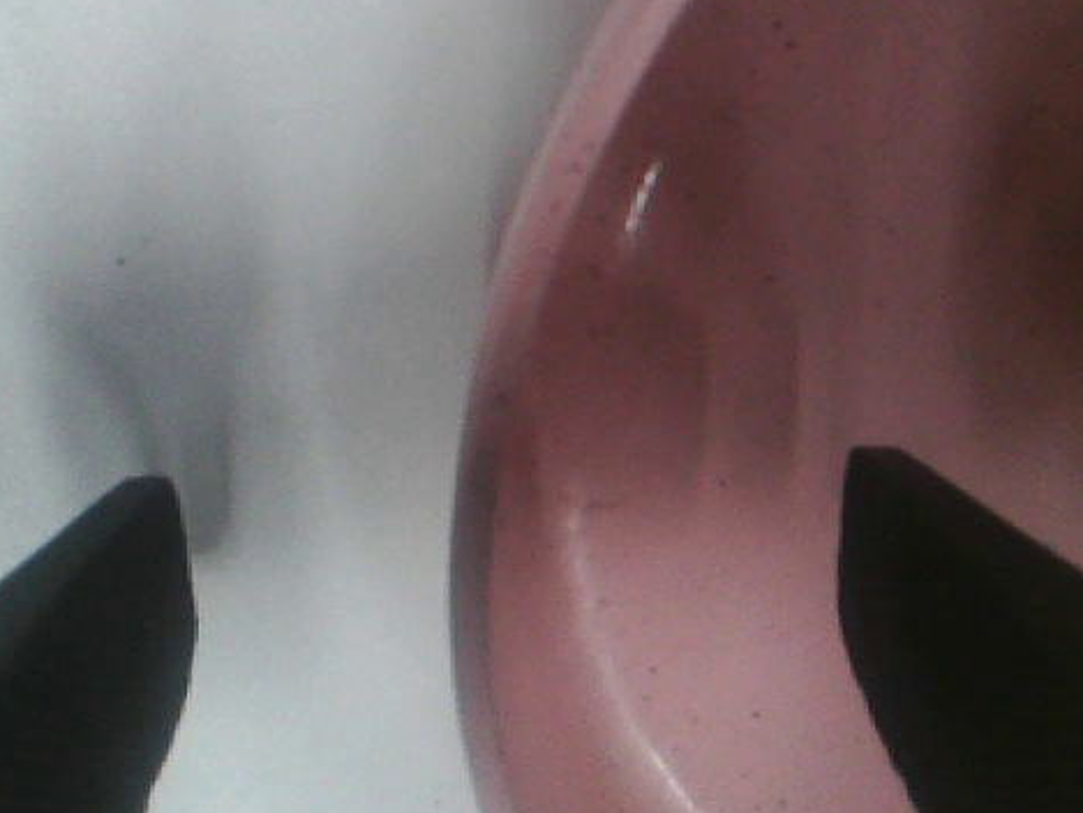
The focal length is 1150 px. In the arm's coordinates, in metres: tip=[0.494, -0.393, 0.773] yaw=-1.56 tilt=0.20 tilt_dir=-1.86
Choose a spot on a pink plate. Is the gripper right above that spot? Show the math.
Pink plate: pixel (839, 195)
Where the gripper would land: (465, 454)
Offset right in the image ~ 0.039 m
Offset up in the image ~ 0.033 m
Image right, in the arm's axes = (cos(yaw), sin(yaw)) = (cos(-1.56), sin(-1.56)) = (0.011, -1.000)
Image up, in the arm's axes = (-sin(yaw), cos(yaw)) = (1.000, 0.011)
Move = offset right * image right + offset up * image up = 0.039 * (0.011, -1.000) + 0.033 * (1.000, 0.011) = (0.033, -0.039) m
Goal = tip + move = (0.494, -0.393) + (0.033, -0.039) = (0.527, -0.432) m
Length of the move = sqrt(0.033**2 + (-0.039)**2) = 0.051 m
Lined up (within 0.02 m)? 0.051 >= 0.02, so no
